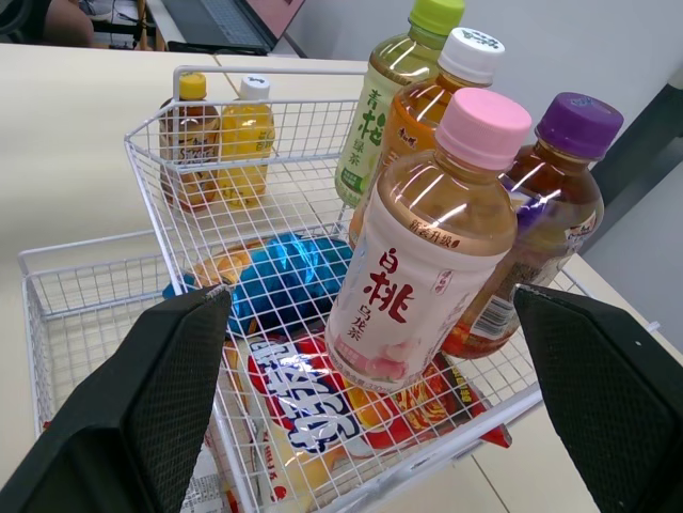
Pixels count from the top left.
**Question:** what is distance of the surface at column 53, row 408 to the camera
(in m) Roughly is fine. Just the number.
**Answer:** 0.33

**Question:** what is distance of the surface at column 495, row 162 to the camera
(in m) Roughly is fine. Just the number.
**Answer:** 0.16

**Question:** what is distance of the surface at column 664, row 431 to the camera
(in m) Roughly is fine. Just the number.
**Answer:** 0.06

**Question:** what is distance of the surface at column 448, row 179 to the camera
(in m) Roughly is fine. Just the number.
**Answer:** 0.17

